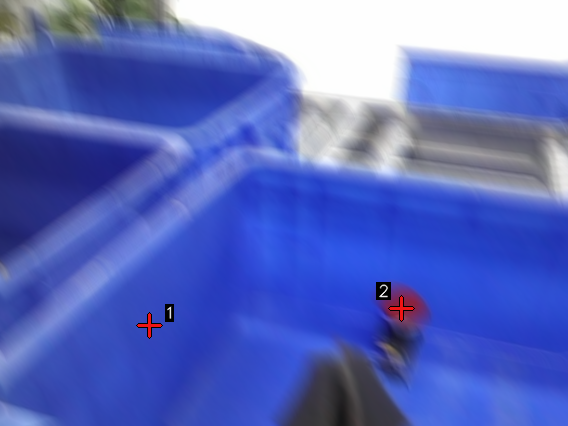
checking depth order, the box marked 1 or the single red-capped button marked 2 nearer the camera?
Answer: That would be the box.
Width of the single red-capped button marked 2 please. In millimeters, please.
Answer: Around 37 millimetres across.
